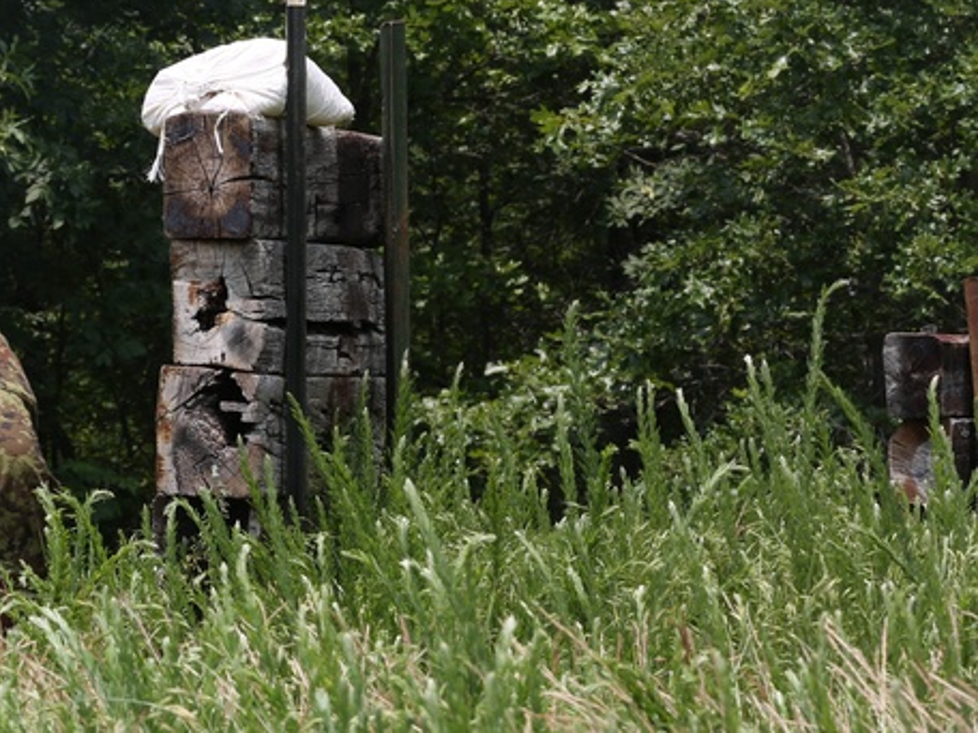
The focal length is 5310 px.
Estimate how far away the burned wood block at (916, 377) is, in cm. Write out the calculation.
Opposite edges: (923, 331), (923, 419)
Physical size ≈ 18.3 cm
Apparent size = 419 - 331 = 88 px
Distance from the camera = focal length * physical size / apparent size = 5310 * 18.3 / 88 = 1104.2 cm
